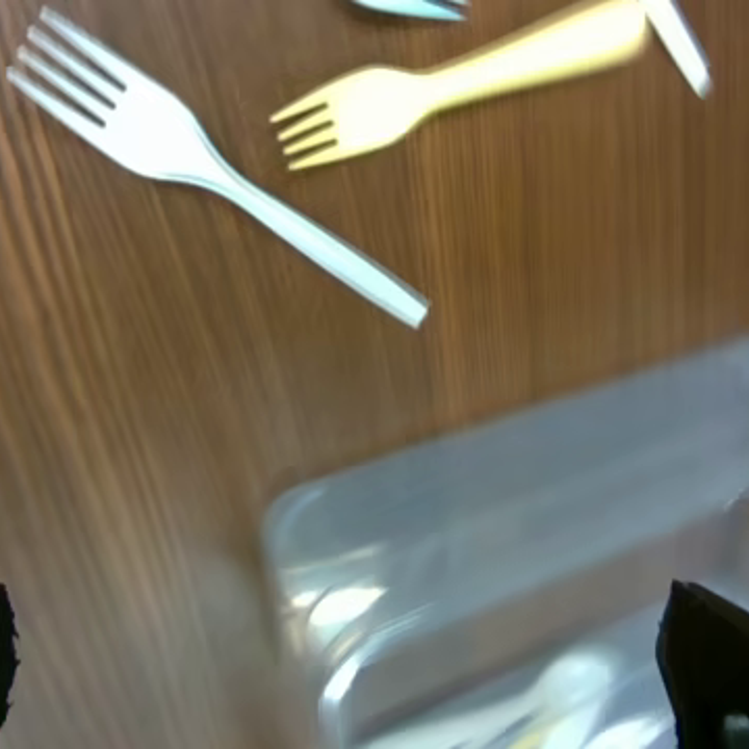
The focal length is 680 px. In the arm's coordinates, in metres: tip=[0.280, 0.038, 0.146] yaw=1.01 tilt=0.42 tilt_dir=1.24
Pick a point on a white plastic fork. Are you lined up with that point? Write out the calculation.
White plastic fork: at (119, 111)
Spot straight below the gripper: (153, 319)
Offset right in the image: about -0.005 m
Offset up in the image: about 0.068 m
Image right, in the arm's axes = (cos(yaw), sin(yaw)) = (cos(1.01), sin(1.01)) = (0.532, 0.847)
Image up, in the arm's axes = (-sin(yaw), cos(yaw)) = (-0.847, 0.532)
Move = offset right * image right + offset up * image up = -0.005 * (0.532, 0.847) + 0.068 * (-0.847, 0.532) = (-0.060, 0.032) m
Goal = tip + move = (0.280, 0.038) + (-0.060, 0.032) = (0.220, 0.070) m
Length of the move = sqrt((-0.060)^2 + 0.032^2) = 0.068 m
Lined up (within 0.02 m)? 0.068 >= 0.02, so no
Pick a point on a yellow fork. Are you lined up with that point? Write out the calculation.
Yellow fork: at (377, 100)
Spot straight below the gripper: (153, 319)
Offset right in the image: about 0.081 m
Offset up in the image: about 0.072 m
Image right, in the arm's axes = (cos(yaw), sin(yaw)) = (cos(1.01), sin(1.01)) = (0.532, 0.847)
Image up, in the arm's axes = (-sin(yaw), cos(yaw)) = (-0.847, 0.532)
Move = offset right * image right + offset up * image up = 0.081 * (0.532, 0.847) + 0.072 * (-0.847, 0.532) = (-0.018, 0.107) m
Goal = tip + move = (0.280, 0.038) + (-0.018, 0.107) = (0.262, 0.145) m
Length of the move = sqrt((-0.018)^2 + 0.107^2) = 0.109 m
Lined up (within 0.02 m)? 0.109 >= 0.02, so no
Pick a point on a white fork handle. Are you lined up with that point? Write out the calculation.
White fork handle: at (350, 267)
Spot straight below the gripper: (153, 319)
Offset right in the image: about 0.074 m
Offset up in the image: about 0.014 m
Image right, in the arm's axes = (cos(yaw), sin(yaw)) = (cos(1.01), sin(1.01)) = (0.532, 0.847)
Image up, in the arm's axes = (-sin(yaw), cos(yaw)) = (-0.847, 0.532)
Move = offset right * image right + offset up * image up = 0.074 * (0.532, 0.847) + 0.014 * (-0.847, 0.532) = (0.028, 0.070) m
Goal = tip + move = (0.280, 0.038) + (0.028, 0.070) = (0.308, 0.108) m
Length of the move = sqrt(0.028^2 + 0.070^2) = 0.075 m
Lined up (within 0.02 m)? 0.075 >= 0.02, so no
